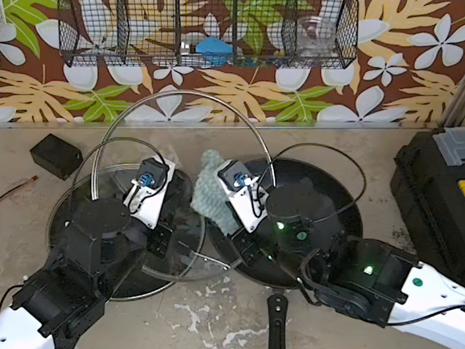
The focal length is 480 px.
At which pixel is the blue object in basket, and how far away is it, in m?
(216, 50), 0.952 m
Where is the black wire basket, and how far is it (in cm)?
(239, 15), 99.6 cm
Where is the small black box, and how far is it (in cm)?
(66, 158), 111.6 cm
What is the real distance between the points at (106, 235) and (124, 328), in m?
0.448
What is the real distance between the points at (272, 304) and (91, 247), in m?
0.433
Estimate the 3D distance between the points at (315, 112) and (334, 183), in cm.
30.1
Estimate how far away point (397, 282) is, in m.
0.497
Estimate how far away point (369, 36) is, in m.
1.067
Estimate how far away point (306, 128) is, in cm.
126.5
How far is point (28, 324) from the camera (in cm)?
51.1
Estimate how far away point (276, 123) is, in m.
1.276
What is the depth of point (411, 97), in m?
1.203
